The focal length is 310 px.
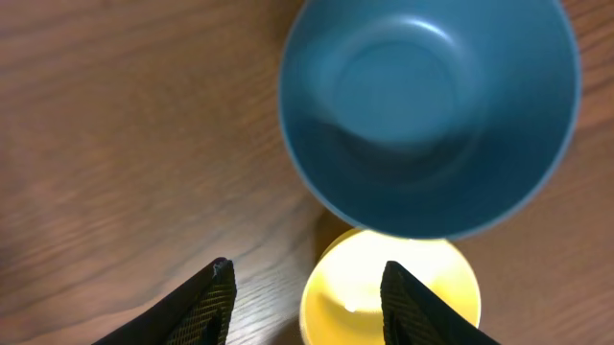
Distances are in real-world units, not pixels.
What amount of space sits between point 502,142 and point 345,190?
10.7 cm

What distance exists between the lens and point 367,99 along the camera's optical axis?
9.18 inches

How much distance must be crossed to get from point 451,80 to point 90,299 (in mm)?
332

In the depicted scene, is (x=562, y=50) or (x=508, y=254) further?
(x=508, y=254)

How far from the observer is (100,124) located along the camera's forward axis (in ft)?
0.772

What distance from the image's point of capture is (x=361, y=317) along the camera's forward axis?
250 mm

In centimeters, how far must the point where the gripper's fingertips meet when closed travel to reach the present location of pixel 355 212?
10.0

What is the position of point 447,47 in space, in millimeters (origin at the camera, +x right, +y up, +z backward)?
(103, 89, -223)

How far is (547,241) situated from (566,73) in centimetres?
14.4

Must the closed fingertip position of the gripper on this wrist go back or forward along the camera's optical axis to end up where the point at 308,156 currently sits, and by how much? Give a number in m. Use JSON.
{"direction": "forward", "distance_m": 0.100}

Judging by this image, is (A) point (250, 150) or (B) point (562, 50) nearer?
(B) point (562, 50)

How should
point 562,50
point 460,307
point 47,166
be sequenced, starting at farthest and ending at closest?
point 47,166, point 460,307, point 562,50

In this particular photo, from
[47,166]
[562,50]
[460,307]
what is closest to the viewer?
[562,50]

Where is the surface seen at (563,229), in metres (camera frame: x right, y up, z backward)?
(0.207, -0.047, -0.245)

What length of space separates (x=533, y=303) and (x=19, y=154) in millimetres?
425

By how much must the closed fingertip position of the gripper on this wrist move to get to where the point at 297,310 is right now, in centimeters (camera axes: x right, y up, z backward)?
(-0.5, -7.9, -15.8)

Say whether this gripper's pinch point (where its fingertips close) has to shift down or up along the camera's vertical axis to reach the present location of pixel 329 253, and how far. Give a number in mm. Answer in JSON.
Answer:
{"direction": "down", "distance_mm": 21}

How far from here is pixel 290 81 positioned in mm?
187

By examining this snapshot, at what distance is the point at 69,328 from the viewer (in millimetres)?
253

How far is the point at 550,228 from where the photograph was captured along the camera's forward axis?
0.245m

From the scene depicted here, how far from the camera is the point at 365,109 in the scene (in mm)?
234

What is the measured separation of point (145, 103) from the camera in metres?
0.234

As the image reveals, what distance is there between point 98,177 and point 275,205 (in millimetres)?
140

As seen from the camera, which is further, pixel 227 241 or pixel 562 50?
pixel 227 241

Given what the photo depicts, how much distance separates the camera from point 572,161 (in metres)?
0.240

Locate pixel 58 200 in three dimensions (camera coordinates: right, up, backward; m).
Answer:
(-0.193, -0.023, -0.242)

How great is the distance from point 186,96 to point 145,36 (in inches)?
2.06
